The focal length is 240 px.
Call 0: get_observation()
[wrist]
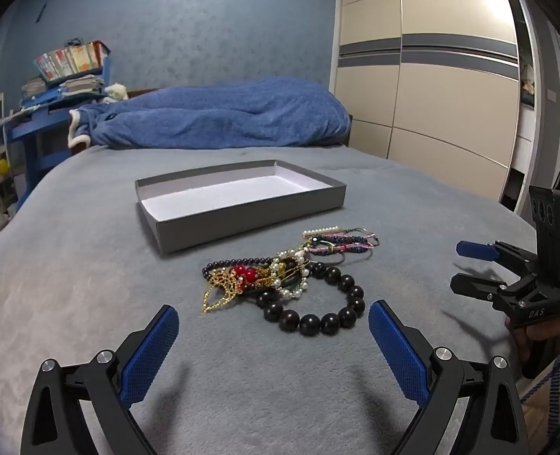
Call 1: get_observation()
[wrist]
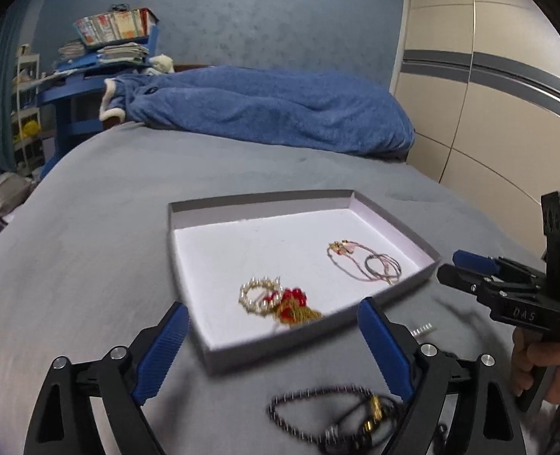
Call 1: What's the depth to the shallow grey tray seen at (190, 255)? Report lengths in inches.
9.2
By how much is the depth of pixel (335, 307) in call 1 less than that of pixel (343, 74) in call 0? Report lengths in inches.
62.7
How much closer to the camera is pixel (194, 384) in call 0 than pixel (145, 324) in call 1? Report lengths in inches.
1.8
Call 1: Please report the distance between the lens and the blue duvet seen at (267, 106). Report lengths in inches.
34.0
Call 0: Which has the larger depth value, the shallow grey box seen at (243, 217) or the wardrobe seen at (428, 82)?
wardrobe
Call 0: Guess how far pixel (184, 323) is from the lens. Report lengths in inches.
5.9
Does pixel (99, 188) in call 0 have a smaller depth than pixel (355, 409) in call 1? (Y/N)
N
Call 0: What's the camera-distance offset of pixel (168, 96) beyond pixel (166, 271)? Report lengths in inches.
33.3
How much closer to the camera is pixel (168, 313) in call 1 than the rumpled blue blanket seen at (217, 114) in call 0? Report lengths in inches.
34.6
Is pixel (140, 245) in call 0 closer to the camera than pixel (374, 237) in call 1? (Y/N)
Y
